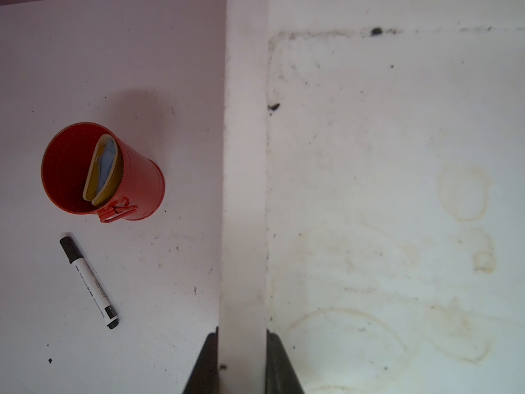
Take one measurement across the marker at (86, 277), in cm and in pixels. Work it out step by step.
True span ~ 14.9 cm
Edges: (63, 237), (115, 326)
Apparent span = sqrt((115 - 63)**2 + (326 - 237)**2) = 103 px
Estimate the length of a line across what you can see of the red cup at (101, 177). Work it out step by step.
True span ~ 8.8 cm
Edges: (75, 213), (126, 144)
Apparent span = sqrt((126 - 75)**2 + (213 - 144)**2) = 86 px
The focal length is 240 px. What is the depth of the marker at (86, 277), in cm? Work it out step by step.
Depth = focal length * true span / apparent span = 240 * 14.9 / 103 = 34.7 cm
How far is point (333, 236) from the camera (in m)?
0.103
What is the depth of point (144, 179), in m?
0.303
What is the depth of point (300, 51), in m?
0.108
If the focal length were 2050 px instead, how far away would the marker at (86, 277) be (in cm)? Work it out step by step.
Depth = focal length * true span / apparent span = 2050 * 14.9 / 103 = 296.6 cm
